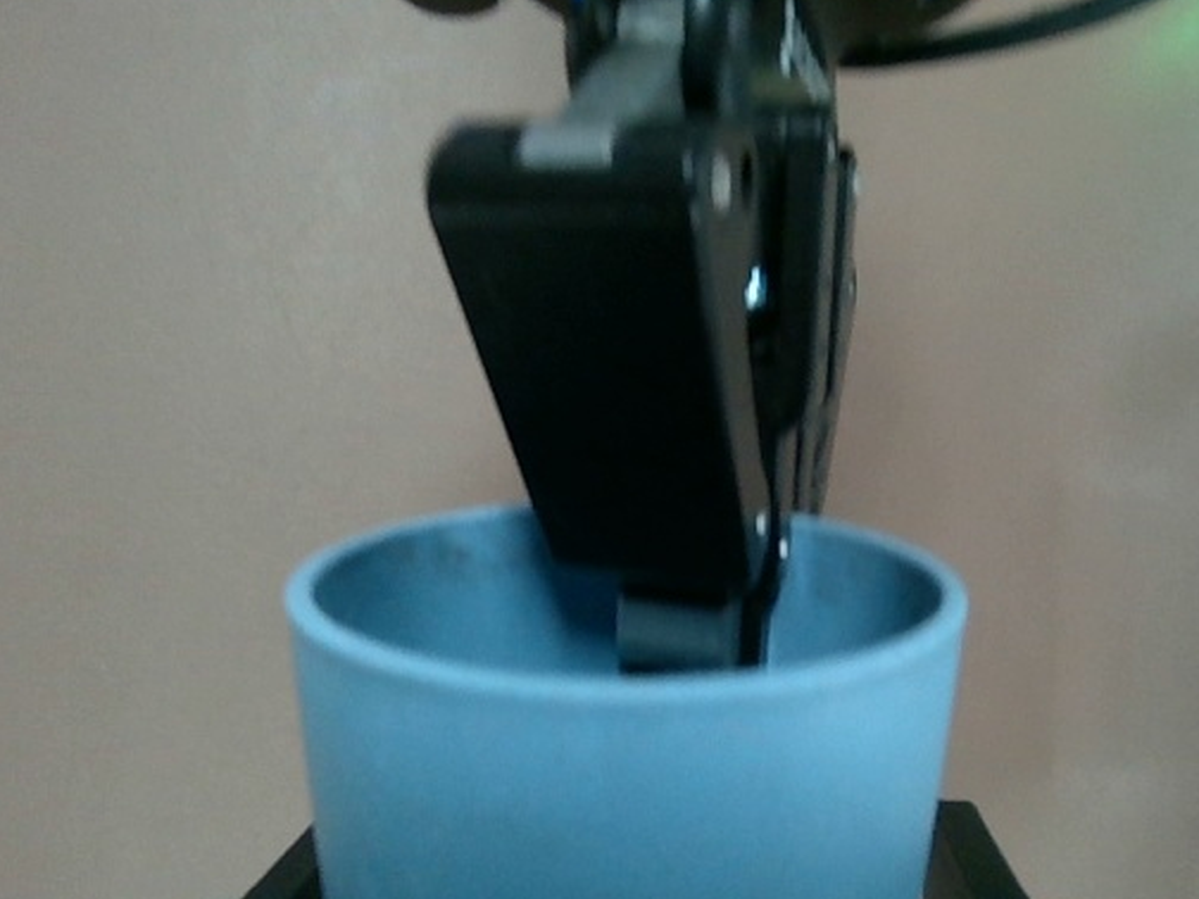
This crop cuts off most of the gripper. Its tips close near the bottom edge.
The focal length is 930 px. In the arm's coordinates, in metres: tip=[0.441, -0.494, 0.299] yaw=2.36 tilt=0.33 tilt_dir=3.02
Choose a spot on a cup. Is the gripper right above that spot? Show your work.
Cup: pixel (633, 831)
Where the gripper would land: (653, 855)
Error right in the image ≈ -0.018 m
Error up in the image ≈ 0.023 m
Image right, in the arm's axes = (cos(yaw), sin(yaw)) = (cos(2.36), sin(2.36)) = (-0.710, 0.704)
Image up, in the arm's axes = (-sin(yaw), cos(yaw)) = (-0.704, -0.710)
Move = error right × image right + error up × image up = -0.018 × (-0.710, 0.704) + 0.023 × (-0.704, -0.710) = (-0.003, -0.029) m
New position = tip + move = (0.441, -0.494) + (-0.003, -0.029) = (0.438, -0.523) m
Distance to move = √((-0.003)² + (-0.029)²) = 0.029 m
Lined up (within 0.02 m)? 0.029 ≥ 0.02, so no
